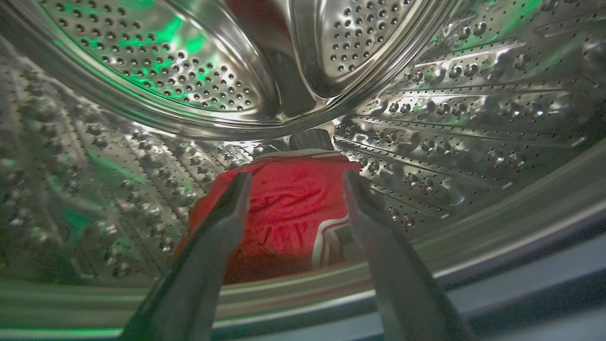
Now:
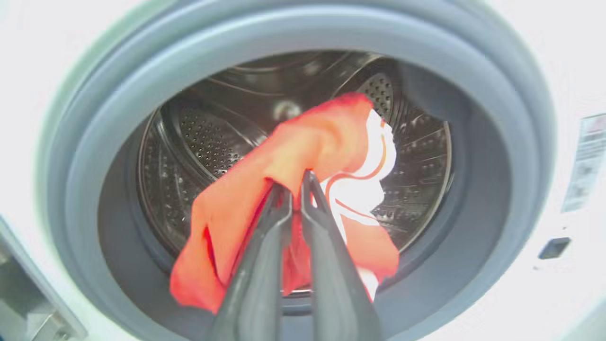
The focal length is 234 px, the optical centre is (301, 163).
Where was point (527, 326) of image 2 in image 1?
out of view
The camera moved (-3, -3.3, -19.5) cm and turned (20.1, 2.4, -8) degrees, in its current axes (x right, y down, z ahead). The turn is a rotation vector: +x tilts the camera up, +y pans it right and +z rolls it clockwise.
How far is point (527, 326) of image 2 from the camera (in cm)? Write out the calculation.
Match in image 1: out of view, so can't triangulate
Depth by eye ≈ 21.7 cm
